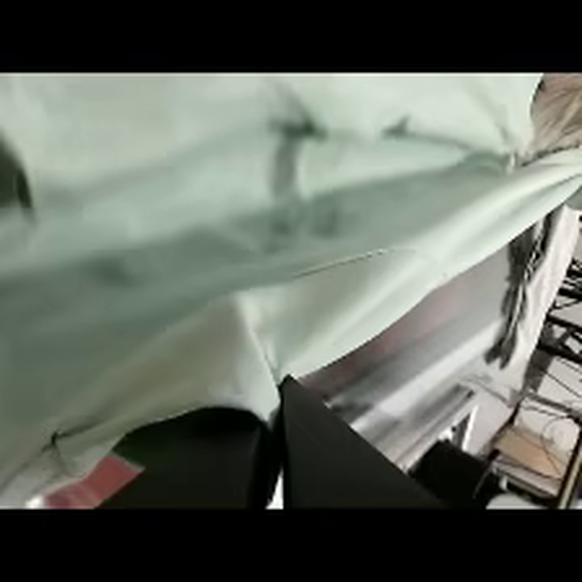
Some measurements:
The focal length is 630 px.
Seen from the camera, of the point at <331, 388> and the point at <440, 484> the further one is the point at <440, 484>.
The point at <494, 310> lies at a distance from the point at <466, 365> of about 9.2 cm.
As far as I can tell, the point at <466, 365> is 84.0 cm from the camera.
